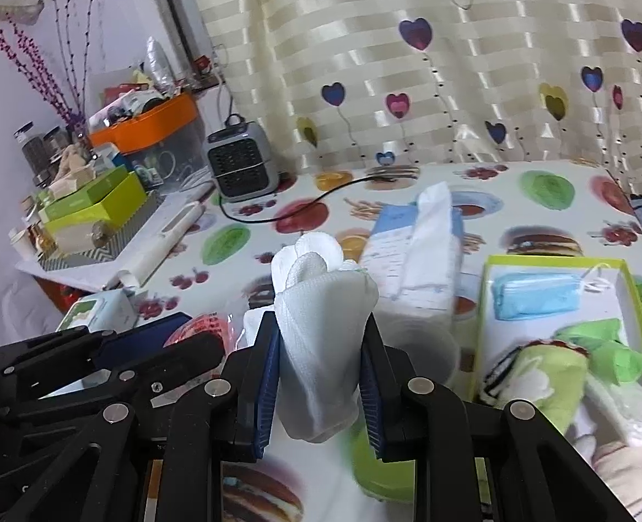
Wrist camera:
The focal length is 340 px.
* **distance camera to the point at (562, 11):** 33.5 cm.
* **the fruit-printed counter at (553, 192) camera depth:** 37.9 cm.
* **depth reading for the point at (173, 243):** 53.9 cm.
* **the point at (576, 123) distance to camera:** 46.4 cm.
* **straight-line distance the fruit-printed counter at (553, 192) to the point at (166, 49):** 89.7 cm.
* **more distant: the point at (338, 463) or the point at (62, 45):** The point at (62, 45).
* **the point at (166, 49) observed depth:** 67.9 cm.
